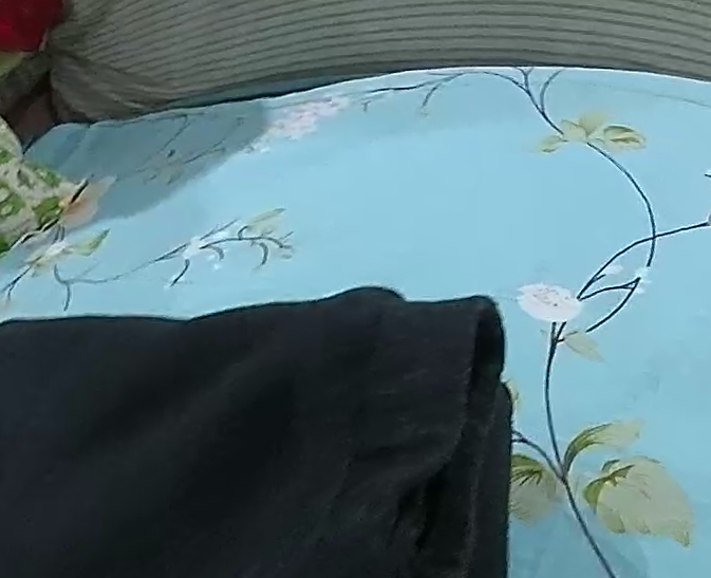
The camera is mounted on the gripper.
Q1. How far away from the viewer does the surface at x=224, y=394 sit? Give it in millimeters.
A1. About 192 millimeters from the camera.

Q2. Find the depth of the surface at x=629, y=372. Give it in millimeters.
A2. I'd estimate 267 millimeters.

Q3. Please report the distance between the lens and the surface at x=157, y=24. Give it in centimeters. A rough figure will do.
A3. About 63 centimeters.

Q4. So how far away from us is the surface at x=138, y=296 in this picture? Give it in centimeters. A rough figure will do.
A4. The depth is 42 centimeters.

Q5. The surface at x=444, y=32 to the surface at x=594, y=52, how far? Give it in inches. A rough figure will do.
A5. They're about 5 inches apart.

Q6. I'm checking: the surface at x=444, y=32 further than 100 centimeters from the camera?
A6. No

